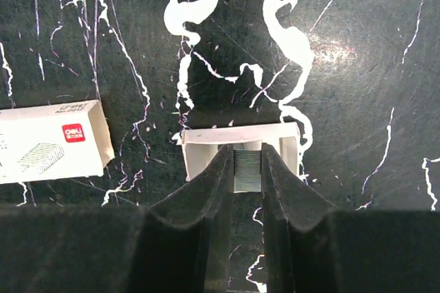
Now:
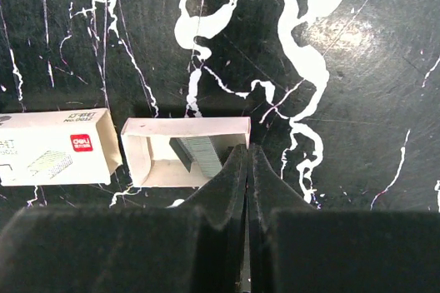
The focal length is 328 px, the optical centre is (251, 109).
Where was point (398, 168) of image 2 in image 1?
[386, 147]
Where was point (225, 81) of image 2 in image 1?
[214, 66]
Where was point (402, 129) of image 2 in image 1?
[387, 107]
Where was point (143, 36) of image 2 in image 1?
[133, 23]
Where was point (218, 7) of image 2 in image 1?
out of view
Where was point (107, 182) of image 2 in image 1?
[101, 174]
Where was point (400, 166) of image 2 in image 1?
[387, 145]
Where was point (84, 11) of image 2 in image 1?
[75, 1]
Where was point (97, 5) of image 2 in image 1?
out of view
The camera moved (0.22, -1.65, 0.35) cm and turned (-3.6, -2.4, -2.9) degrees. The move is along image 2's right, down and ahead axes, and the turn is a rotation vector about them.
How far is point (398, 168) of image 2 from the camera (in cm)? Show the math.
Same point in image 1: (386, 147)
Lens distortion: small
With the camera's turn undone = (386, 147) rotated by (3.6, 2.4, 2.9) degrees = (400, 134)
Shift in y = 134 - 168 = -34 px
Pixels from centre = 134 - 109 = 25 px
Depth = (focal length * move down - pixels from centre * move ahead) / shift = (328 * (-1.65) - 25 * 0.35) / (-34) = (-541.2 - 8.75) / (-34) = -549.95 / (-34) = 16.2 cm
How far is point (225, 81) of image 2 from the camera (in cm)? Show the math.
Same point in image 1: (214, 66)
Lens distortion: small
With the camera's turn undone = (214, 66) rotated by (3.6, 2.4, 2.9) degrees = (230, 44)
Shift in y = 44 - 81 = -37 px
Pixels from centre = 44 - 109 = -65 px
Depth = (focal length * move down - pixels from centre * move ahead) / shift = (328 * (-1.65) - (-65) * 0.35) / (-37) = (-541.2 - (-22.75)) / (-37) = -518.45 / (-37) = 14.0 cm
